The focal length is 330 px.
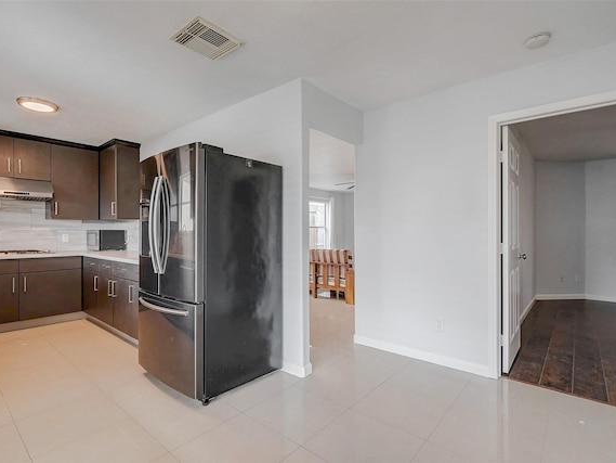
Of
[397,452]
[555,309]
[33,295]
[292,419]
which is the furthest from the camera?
[555,309]

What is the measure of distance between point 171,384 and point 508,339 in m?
2.74

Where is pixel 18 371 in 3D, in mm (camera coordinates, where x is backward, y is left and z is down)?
(-2816, 2449, 1183)

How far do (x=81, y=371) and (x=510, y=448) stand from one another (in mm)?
3191

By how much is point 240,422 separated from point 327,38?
2513 mm

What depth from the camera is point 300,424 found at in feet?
6.75

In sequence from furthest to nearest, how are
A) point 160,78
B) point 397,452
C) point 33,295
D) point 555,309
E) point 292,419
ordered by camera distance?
1. point 555,309
2. point 33,295
3. point 160,78
4. point 292,419
5. point 397,452

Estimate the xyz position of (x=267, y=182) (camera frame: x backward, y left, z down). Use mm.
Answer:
(-2756, 332, -402)

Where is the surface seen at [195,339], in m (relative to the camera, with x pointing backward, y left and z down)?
(-2.29, 0.78, 0.75)

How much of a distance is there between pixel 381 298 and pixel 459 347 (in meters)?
0.82

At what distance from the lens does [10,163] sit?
13.3 ft

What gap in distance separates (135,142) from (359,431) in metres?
4.50

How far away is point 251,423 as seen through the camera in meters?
2.07

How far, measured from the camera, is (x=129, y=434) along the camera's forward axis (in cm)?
196

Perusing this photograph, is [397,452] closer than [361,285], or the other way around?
[397,452]

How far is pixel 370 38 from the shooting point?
218 cm

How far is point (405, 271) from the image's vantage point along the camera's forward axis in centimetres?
324

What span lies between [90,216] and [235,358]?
3561 millimetres

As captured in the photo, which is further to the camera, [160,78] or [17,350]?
[17,350]

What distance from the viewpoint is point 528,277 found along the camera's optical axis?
505 cm

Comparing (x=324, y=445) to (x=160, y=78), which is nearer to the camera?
(x=324, y=445)

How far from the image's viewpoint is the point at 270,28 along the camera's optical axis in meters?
2.07

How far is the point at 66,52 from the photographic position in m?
2.31
